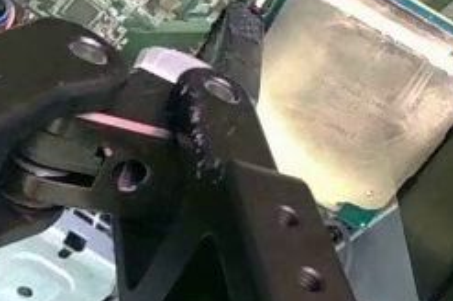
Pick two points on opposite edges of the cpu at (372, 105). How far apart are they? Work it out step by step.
Real span ≈ 4.2 cm
Edge pixels: (262, 40), (437, 144)
Span in pixels = √((437 - 262)² + (144 - 40)²) = 204 px
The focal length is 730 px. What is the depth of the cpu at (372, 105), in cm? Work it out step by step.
Distance from the camera = focal length · real span / span in pixels = 730 · 4.2 / 204 = 15.0 cm
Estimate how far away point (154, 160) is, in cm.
10.6
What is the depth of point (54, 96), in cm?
9.3
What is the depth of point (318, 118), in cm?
14.7
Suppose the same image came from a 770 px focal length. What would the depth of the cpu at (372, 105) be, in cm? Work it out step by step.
Distance from the camera = focal length · real span / span in pixels = 770 · 4.2 / 204 = 15.9 cm
